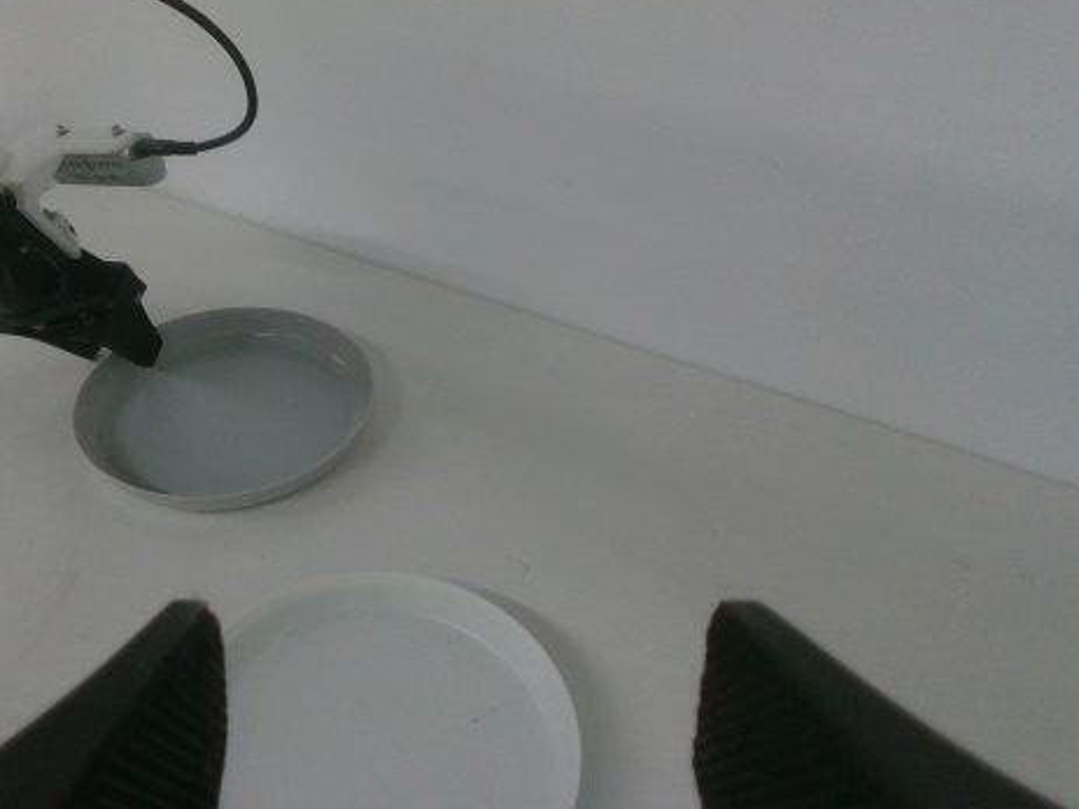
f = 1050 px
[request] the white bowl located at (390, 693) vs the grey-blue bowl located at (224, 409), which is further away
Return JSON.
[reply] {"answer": "grey-blue bowl"}
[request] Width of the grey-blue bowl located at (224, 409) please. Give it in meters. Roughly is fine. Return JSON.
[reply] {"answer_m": 0.18}
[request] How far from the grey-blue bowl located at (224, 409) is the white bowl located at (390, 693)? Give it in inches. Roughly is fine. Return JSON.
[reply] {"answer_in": 9}
